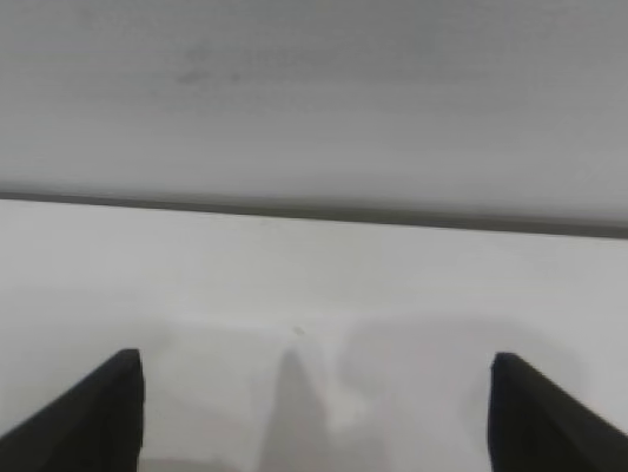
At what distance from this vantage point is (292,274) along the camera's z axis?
30.6 centimetres

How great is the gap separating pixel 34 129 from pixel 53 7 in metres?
0.11

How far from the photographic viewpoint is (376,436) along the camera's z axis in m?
0.26

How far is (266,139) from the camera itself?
29.6cm

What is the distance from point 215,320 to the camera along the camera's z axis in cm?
30.8

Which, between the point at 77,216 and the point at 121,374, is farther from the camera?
the point at 77,216

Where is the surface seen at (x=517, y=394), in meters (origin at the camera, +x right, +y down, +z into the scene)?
(0.035, 0.027, 0.105)

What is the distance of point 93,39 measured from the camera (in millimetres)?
255

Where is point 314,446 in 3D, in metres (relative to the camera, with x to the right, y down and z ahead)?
(0.000, 0.093, 0.269)

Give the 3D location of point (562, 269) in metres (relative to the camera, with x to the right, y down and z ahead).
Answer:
(0.113, 0.015, 0.276)

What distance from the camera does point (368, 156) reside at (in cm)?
29.1

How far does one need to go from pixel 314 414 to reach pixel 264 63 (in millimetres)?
155

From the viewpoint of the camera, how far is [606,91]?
22.7 cm

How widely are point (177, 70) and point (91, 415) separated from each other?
19.6cm

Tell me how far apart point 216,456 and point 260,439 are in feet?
0.07

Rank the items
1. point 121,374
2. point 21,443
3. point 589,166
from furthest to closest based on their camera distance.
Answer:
point 589,166 → point 121,374 → point 21,443

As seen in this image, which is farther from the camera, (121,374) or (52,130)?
(52,130)

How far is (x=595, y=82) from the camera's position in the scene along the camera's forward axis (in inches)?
8.81

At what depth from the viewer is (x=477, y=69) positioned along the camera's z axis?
229 millimetres

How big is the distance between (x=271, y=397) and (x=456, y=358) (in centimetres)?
8.7

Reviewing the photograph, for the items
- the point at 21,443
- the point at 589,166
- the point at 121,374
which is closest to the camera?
the point at 21,443

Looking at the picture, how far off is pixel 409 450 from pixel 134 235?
19.0 cm
